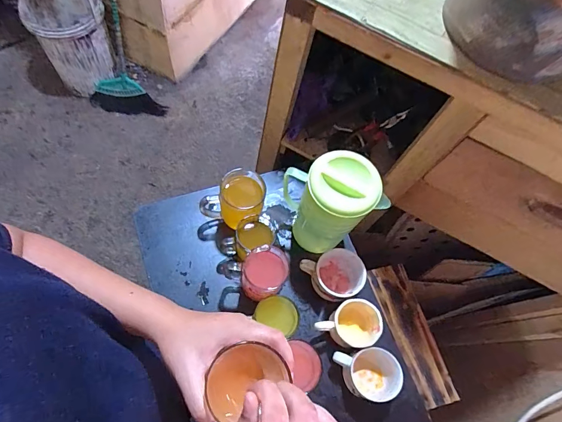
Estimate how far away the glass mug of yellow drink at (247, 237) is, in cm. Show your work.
Edge pixels: (222, 252), (273, 223)
True size ≈ 10.6 cm
Apparent size = √((273 - 222)² + (252 - 223)²) = 59 px
Focal length ≈ 360 px
Distance = focal length × true size / apparent size = 360 × 10.6 / 59 = 64.7 cm
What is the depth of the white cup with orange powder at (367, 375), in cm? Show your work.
Edge pixels: (342, 374), (403, 374)
True size ≈ 10.1 cm
Apparent size = 403 - 342 = 61 px
Distance = focal length × true size / apparent size = 360 × 10.1 / 61 = 59.6 cm
